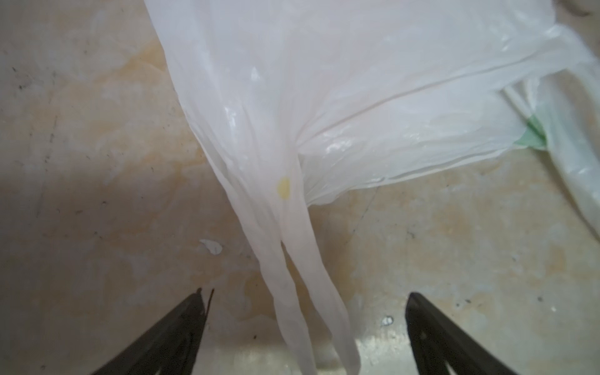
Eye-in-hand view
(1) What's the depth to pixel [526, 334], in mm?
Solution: 138mm
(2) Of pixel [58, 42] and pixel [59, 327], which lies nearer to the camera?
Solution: pixel [59, 327]
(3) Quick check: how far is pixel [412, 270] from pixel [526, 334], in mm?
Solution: 81mm
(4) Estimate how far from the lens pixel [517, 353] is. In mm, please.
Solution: 135mm
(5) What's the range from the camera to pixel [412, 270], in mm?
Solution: 144mm
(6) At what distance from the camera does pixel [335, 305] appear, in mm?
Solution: 139mm
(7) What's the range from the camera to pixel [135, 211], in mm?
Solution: 148mm
